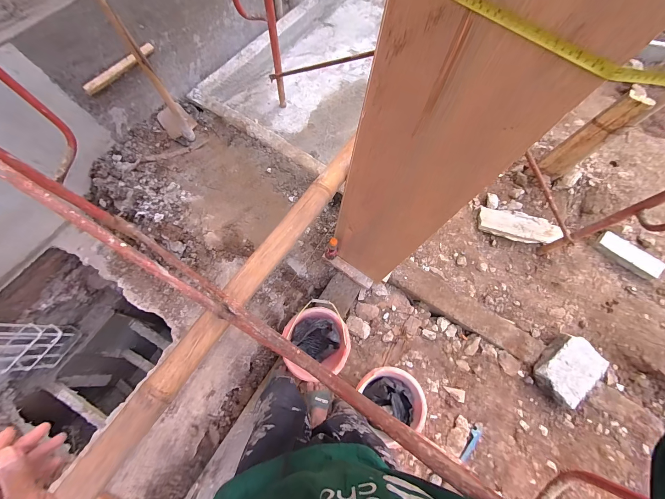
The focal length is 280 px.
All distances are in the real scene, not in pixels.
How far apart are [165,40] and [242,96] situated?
0.50 metres

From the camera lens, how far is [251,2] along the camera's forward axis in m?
1.66

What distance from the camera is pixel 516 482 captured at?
120.3 cm

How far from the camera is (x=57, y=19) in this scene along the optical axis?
1.05 m

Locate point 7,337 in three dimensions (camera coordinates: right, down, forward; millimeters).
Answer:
(-1758, 474, 1518)

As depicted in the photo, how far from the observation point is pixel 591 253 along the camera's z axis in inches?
61.32

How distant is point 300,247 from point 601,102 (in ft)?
7.67

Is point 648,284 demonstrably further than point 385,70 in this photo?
Yes

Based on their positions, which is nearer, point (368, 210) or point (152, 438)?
point (368, 210)

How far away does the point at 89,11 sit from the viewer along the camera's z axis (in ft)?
3.64

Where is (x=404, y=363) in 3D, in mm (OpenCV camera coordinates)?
(362, 576, 1415)

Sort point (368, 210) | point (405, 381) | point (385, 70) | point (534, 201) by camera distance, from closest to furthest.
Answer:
point (385, 70), point (368, 210), point (405, 381), point (534, 201)

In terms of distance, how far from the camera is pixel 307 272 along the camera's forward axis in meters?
1.52

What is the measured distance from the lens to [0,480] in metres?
0.30

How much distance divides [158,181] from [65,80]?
0.52 meters

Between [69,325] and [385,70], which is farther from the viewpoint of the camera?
[69,325]

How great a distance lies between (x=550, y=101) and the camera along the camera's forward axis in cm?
38.2

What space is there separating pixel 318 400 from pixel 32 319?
1805 mm

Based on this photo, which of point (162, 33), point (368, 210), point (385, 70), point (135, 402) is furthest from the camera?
point (162, 33)

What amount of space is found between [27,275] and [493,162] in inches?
88.06

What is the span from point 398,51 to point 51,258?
6.897 feet

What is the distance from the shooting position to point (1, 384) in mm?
1683

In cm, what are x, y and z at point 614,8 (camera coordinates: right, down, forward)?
(28.7, -24.6, 28.6)
